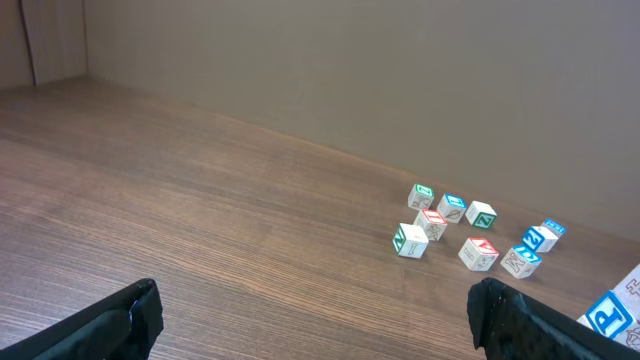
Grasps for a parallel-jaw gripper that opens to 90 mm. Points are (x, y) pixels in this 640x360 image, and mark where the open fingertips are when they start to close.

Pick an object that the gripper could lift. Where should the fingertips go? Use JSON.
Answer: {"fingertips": [[454, 245], [497, 272]]}

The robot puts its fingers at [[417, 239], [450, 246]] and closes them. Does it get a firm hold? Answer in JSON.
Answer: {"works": false, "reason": "misses"}

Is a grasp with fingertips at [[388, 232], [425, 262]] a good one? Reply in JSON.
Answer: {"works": true}

